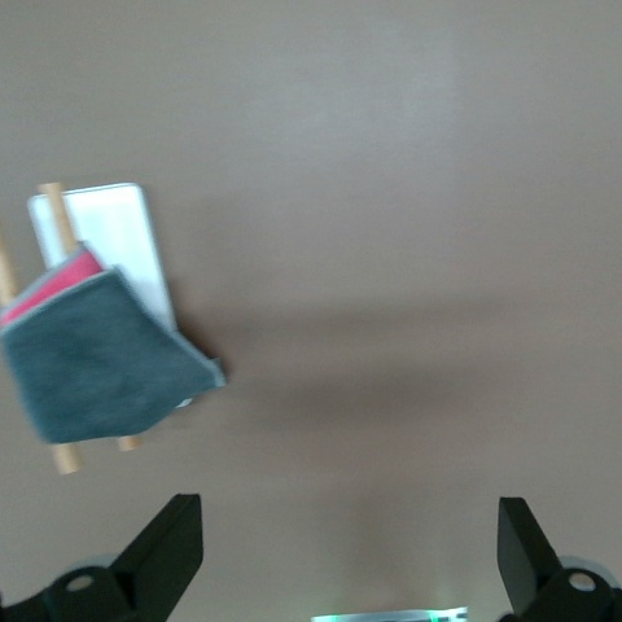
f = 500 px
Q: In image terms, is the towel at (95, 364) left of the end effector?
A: yes
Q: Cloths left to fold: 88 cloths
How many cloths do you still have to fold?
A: 88 cloths
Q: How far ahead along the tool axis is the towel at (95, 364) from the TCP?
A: approx. 26.2 centimeters
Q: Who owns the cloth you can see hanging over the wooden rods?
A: I can't tell from the photo.
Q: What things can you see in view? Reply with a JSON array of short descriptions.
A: ["blue-grey cloth", "pink cloth", "light wooden rods", "pale flat panel with rounded corners", "two black gripper jaws", "shiny object with a green glint at the bottom edge"]
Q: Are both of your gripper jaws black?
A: Yes, both are black.
